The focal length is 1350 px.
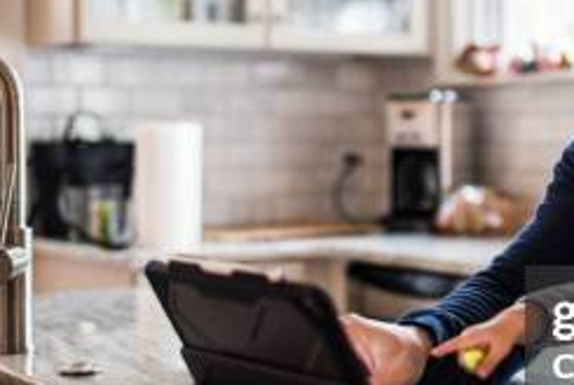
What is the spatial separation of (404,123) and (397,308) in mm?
795

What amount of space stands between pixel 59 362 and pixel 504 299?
1.79 feet

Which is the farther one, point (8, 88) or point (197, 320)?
point (8, 88)

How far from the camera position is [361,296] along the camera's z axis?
3816 mm

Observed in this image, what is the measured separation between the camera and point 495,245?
12.1ft

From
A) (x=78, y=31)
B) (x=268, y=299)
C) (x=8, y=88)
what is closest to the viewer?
(x=268, y=299)

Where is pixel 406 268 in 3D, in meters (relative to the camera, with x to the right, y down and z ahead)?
(0.32, 0.20, 3.59)

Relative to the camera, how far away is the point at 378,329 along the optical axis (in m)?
1.38

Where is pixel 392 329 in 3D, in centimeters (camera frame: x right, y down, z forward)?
(11, 14, 139)

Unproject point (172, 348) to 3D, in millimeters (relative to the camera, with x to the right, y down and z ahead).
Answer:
(-146, 200, 1753)

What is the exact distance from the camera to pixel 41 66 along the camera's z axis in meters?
4.06

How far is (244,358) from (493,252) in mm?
2472

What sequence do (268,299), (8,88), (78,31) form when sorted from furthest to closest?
(78,31)
(8,88)
(268,299)

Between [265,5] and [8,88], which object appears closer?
[8,88]

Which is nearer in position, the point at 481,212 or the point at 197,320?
the point at 197,320

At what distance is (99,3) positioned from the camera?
388cm

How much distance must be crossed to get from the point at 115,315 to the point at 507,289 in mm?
670

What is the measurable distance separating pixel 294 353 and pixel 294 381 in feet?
0.10

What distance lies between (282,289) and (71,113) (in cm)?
320

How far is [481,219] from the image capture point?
13.2 feet

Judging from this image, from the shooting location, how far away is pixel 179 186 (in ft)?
12.6

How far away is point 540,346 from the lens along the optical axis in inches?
56.2

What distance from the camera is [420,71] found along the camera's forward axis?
4.56 m
